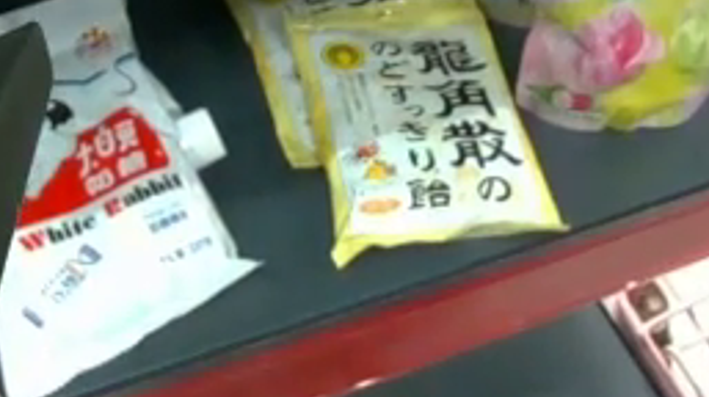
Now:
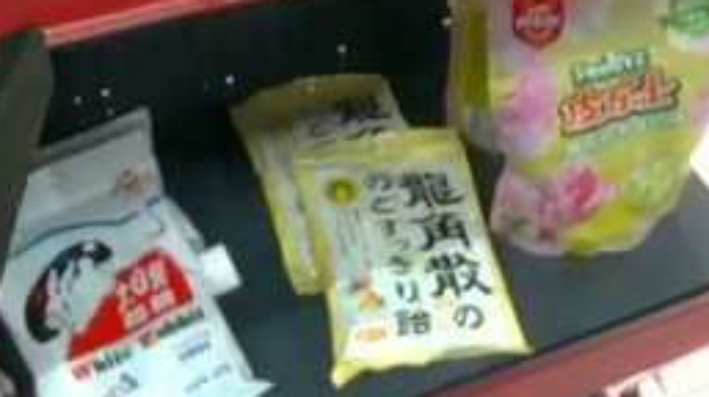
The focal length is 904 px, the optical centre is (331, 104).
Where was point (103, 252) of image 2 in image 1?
[63, 112]
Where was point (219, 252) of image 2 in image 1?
[200, 117]
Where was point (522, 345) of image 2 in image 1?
[558, 222]
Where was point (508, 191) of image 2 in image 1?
[538, 53]
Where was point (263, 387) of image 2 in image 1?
[250, 266]
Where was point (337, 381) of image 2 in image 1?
[339, 260]
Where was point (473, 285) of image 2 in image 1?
[498, 155]
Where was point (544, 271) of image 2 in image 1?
[580, 146]
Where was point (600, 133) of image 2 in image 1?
out of view
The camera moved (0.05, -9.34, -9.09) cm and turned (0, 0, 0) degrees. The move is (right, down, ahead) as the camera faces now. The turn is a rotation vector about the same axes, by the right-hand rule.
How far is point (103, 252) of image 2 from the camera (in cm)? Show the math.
In image 1: (63, 112)
Lens distortion: small
With the camera's turn undone = (63, 112) rotated by (0, 0, 0) degrees = (63, 112)
Disparity in y = 112 - 252 = -140 px
Pixels from centre = 112 - 104 = 8 px
Depth = (focal length * move down - pixels from centre * move ahead) / disparity = (904 * (-9.34) - 8 * (-9.09)) / (-140) = (-8443.36 - (-72.72)) / (-140) = -8370.64 / (-140) = 59.8 cm
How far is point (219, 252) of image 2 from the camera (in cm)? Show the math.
In image 1: (200, 117)
Lens distortion: small
With the camera's turn undone = (200, 117) rotated by (0, 0, 0) degrees = (200, 117)
Disparity in y = 117 - 252 = -135 px
Pixels from centre = 117 - 104 = 13 px
Depth = (focal length * move down - pixels from centre * move ahead) / disparity = (904 * (-9.34) - 13 * (-9.09)) / (-135) = (-8443.36 - (-118.17)) / (-135) = -8325.19 / (-135) = 61.7 cm
